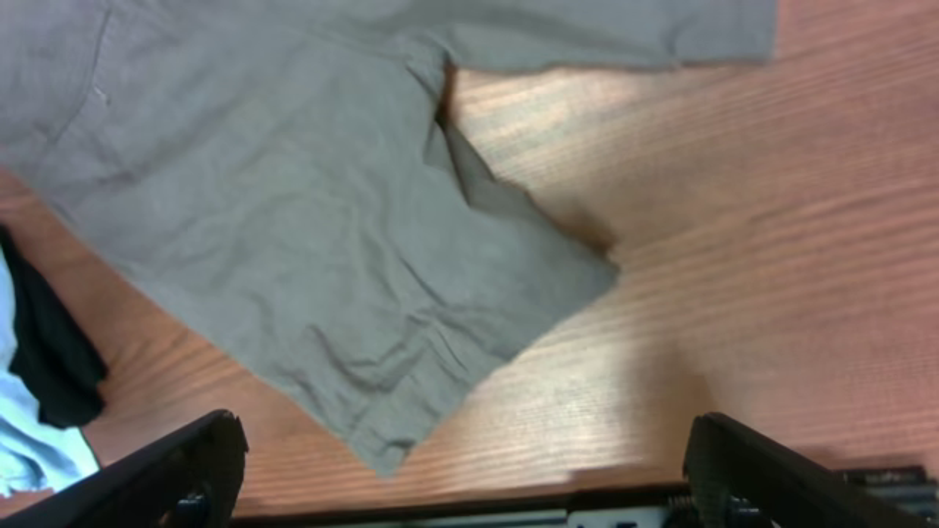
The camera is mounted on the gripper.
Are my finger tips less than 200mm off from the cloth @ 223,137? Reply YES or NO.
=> NO
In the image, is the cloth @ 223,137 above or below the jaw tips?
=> above
